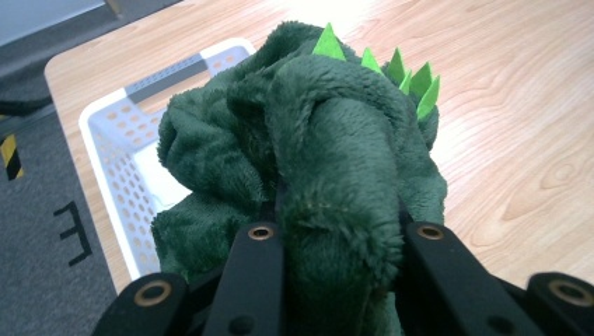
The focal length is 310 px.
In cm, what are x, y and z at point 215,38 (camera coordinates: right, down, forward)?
(-11.0, -17.3, 40.5)

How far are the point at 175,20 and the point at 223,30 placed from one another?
0.239 ft

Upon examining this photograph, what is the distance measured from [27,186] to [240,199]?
1232 millimetres

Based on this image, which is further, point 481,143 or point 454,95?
point 454,95

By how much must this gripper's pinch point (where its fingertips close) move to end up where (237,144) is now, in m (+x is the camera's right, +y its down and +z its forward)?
(-0.034, -0.017, 0.010)

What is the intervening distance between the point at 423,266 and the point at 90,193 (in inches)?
14.20

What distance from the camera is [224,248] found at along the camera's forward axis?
10.9 centimetres

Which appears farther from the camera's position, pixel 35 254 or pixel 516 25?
pixel 35 254

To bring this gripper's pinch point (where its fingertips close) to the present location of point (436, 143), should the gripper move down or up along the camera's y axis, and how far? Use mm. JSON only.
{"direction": "up", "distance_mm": 34}

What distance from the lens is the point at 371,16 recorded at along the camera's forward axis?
40.8cm

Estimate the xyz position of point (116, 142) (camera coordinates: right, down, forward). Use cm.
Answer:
(-18.4, -2.7, 30.9)

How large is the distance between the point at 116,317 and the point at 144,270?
198mm

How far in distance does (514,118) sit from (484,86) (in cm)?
5.1

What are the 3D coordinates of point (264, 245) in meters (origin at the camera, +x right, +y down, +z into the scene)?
(-0.008, 0.018, 0.071)

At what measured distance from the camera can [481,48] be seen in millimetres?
378

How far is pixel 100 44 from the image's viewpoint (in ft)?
1.348

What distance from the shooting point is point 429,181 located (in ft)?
0.347

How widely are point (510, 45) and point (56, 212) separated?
1.215 meters

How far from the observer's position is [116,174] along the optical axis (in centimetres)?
27.2

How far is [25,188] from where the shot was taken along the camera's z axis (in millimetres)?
990

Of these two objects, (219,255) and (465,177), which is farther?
(465,177)

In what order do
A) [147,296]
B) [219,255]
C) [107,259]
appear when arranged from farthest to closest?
[107,259] > [219,255] > [147,296]

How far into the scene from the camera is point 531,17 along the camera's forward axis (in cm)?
39.5

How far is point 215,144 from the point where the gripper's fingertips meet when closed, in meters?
0.047

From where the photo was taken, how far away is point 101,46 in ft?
1.342

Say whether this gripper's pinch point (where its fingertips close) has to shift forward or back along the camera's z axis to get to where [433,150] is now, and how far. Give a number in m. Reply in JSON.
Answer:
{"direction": "forward", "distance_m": 0.213}

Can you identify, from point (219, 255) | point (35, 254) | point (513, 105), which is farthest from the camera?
point (35, 254)
